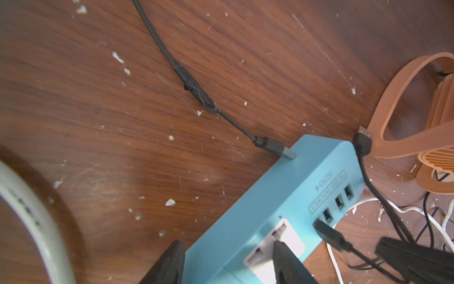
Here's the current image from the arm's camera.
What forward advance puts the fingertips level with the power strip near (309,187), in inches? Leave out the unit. 0.6
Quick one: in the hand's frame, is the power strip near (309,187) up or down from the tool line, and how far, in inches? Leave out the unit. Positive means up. 0.9
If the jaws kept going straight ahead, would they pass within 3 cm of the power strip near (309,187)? No.
